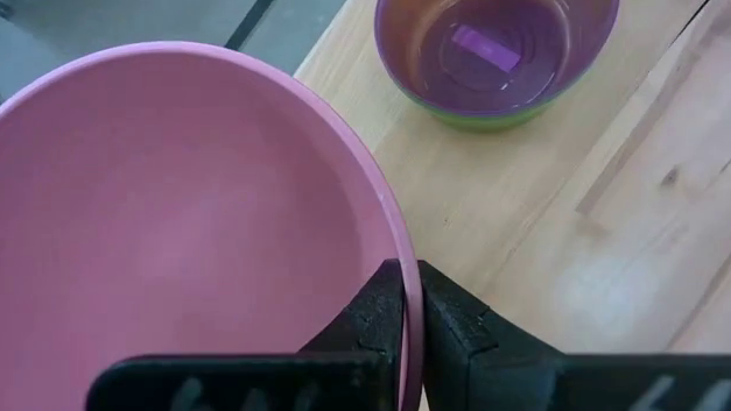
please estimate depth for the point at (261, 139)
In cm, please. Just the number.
13.1
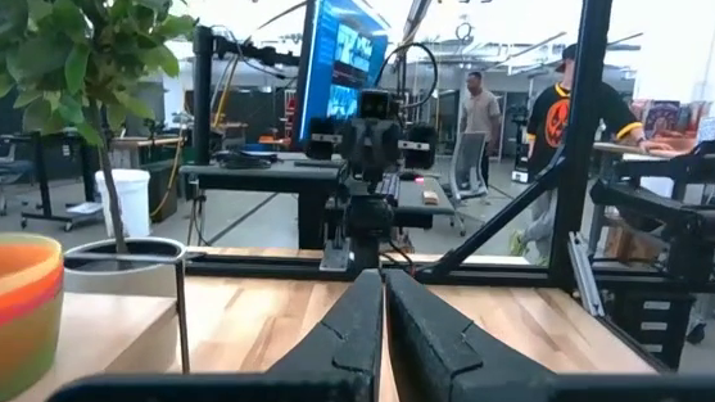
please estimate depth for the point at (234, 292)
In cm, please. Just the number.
71.0
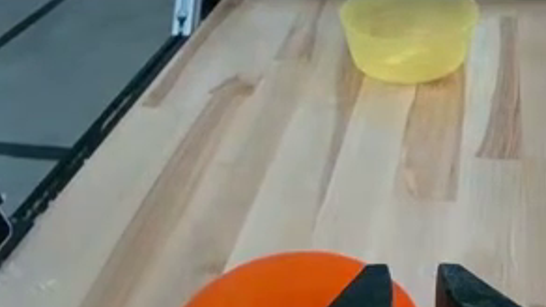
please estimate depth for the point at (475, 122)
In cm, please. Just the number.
45.2
